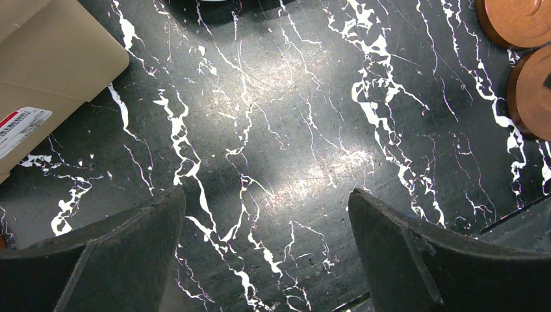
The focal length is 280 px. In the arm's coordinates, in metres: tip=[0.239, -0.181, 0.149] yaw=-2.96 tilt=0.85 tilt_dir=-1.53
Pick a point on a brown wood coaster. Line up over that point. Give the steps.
Brown wood coaster: pixel (529, 93)
Where the gripper would land: (247, 170)
Error right in the picture ≈ 0.315 m
Error up in the picture ≈ 0.084 m
Picture right, in the arm's axes = (cos(yaw), sin(yaw)) = (cos(-2.96), sin(-2.96)) = (-0.984, -0.181)
Picture up, in the arm's axes = (-sin(yaw), cos(yaw)) = (0.181, -0.984)
Move = error right × picture right + error up × picture up = 0.315 × (-0.984, -0.181) + 0.084 × (0.181, -0.984) = (-0.295, -0.140) m
Target = tip + move = (0.239, -0.181) + (-0.295, -0.140) = (-0.056, -0.321) m
Length of the move = √((-0.295)² + (-0.140)²) = 0.327 m
Lined up to begin with (within 0.02 m)? 0.327 ≥ 0.02, so no
